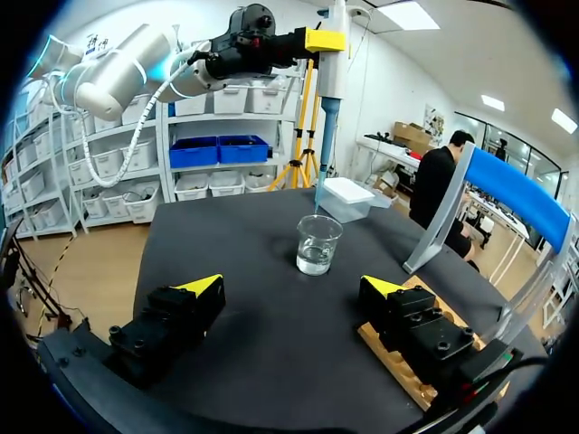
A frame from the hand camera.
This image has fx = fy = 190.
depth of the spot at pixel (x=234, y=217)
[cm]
42.3 centimeters
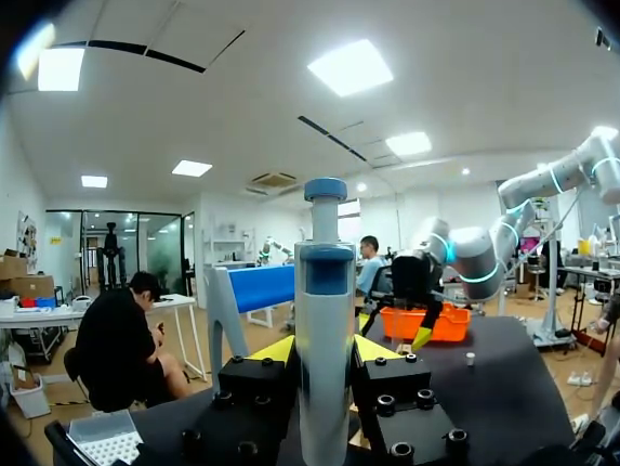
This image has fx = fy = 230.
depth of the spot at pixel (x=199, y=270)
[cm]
463.7 centimeters
